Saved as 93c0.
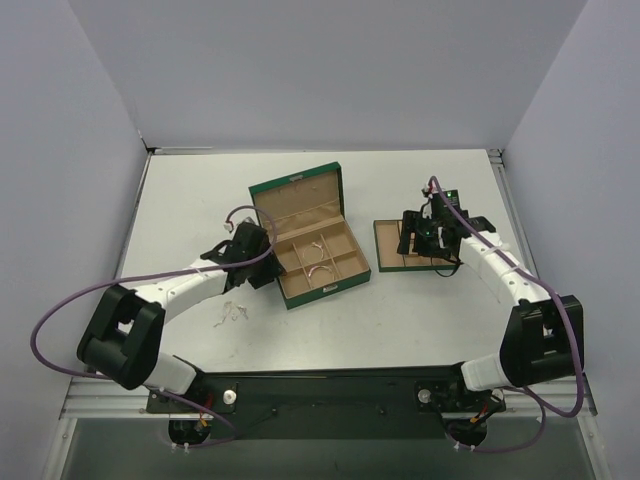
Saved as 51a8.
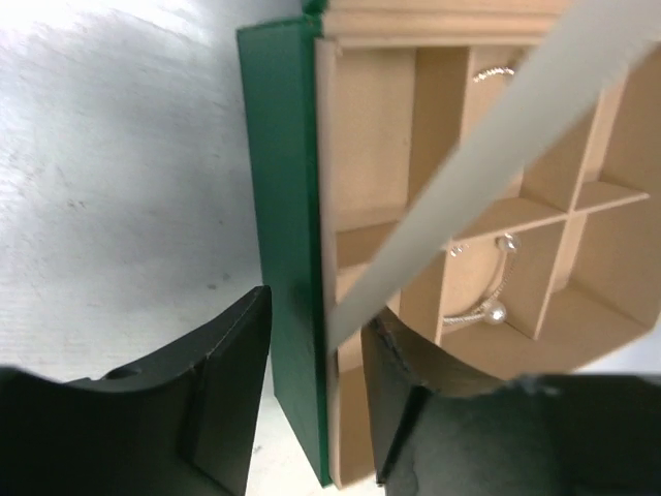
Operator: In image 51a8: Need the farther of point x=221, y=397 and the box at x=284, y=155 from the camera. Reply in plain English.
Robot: The box at x=284, y=155 is farther.
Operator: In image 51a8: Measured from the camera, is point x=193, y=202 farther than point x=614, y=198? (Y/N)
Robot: N
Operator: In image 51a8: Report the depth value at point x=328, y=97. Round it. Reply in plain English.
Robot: Close to 4in.
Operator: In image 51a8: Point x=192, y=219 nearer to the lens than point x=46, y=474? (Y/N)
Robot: N
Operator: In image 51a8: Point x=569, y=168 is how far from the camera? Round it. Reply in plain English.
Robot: Roughly 8in from the viewpoint.
